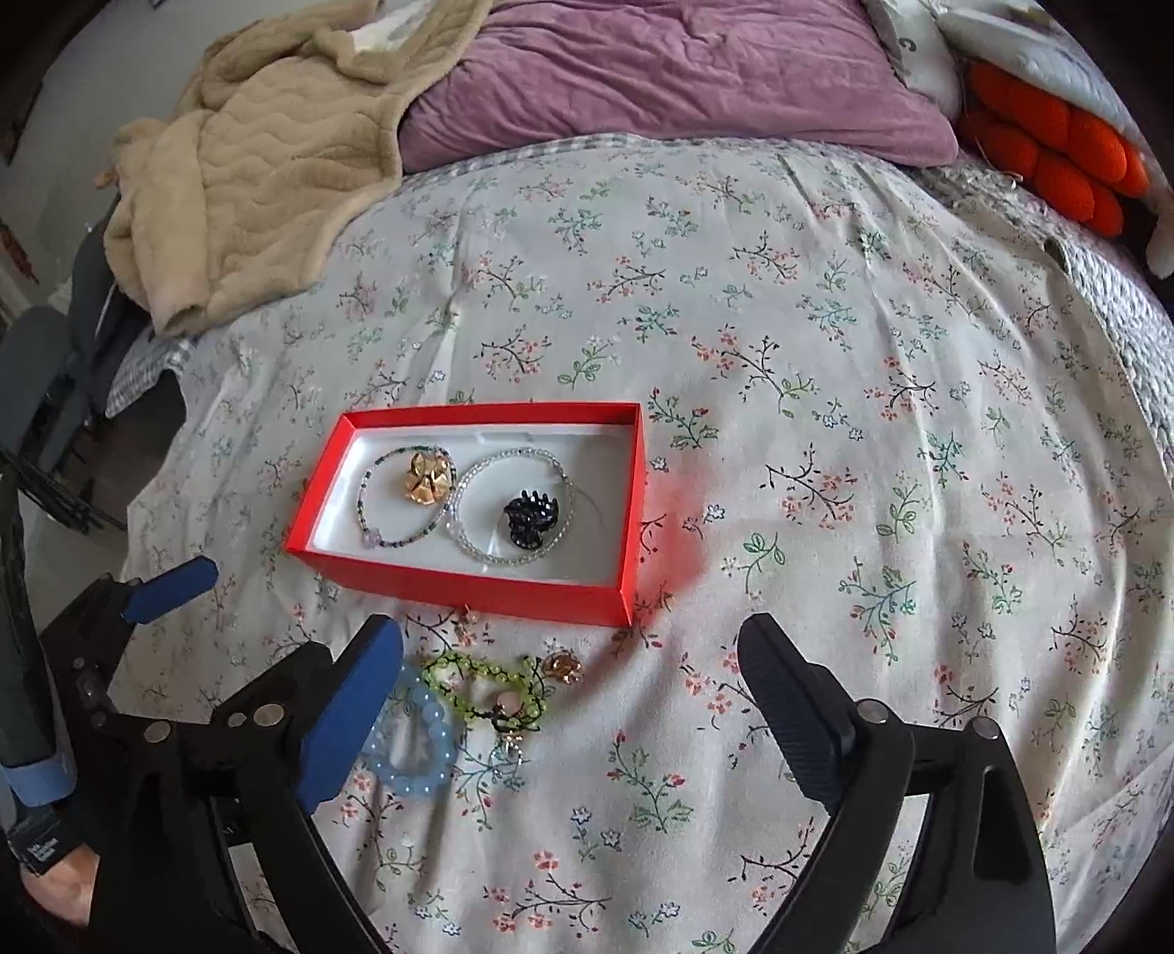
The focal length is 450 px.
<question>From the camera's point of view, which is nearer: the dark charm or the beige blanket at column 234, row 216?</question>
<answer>The dark charm.</answer>
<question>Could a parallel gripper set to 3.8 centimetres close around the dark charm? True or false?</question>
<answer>True.</answer>
